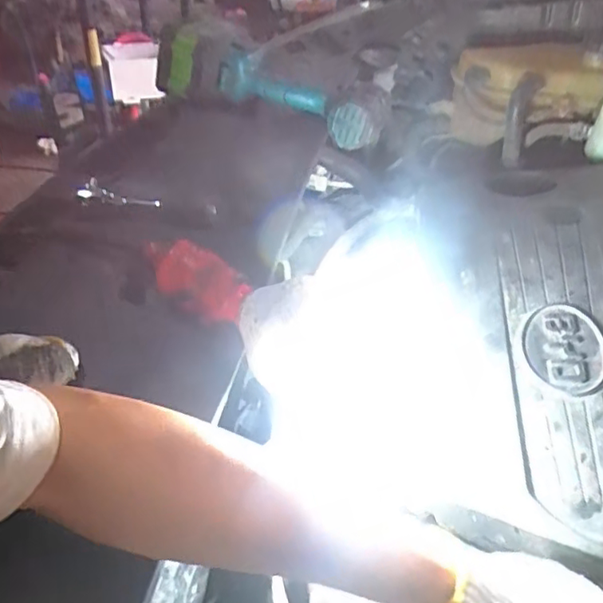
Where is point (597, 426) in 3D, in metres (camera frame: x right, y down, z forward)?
(0.230, 0.097, 0.449)

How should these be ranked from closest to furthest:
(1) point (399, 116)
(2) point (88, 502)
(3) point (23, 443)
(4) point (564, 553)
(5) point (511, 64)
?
1. (3) point (23, 443)
2. (2) point (88, 502)
3. (4) point (564, 553)
4. (5) point (511, 64)
5. (1) point (399, 116)

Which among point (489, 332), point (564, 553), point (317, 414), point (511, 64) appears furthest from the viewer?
point (511, 64)

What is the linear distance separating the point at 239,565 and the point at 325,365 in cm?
19.1

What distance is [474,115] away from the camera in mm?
856

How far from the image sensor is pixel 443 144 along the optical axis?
102.8cm

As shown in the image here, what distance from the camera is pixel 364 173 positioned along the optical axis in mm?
1026

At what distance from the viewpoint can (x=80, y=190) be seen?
497 millimetres

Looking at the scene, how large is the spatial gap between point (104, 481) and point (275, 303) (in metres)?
0.172

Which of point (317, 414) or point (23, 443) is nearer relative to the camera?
point (23, 443)

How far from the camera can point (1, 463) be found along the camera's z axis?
0.793ft

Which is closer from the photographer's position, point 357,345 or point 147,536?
point 147,536

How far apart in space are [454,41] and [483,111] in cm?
17.0

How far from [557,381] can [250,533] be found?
31.1 centimetres

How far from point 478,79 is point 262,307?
597mm

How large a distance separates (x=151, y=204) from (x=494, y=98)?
1.816ft

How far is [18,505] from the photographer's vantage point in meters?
0.264

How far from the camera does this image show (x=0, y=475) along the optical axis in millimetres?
243

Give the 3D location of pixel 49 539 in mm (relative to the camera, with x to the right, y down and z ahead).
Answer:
(-130, 123, 299)

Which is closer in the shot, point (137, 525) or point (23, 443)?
point (23, 443)

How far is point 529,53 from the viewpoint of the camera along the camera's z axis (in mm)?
821

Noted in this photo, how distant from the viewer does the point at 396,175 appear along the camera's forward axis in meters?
1.059

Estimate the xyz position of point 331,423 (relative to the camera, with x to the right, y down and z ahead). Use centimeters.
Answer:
(2.5, 10.3, 48.8)
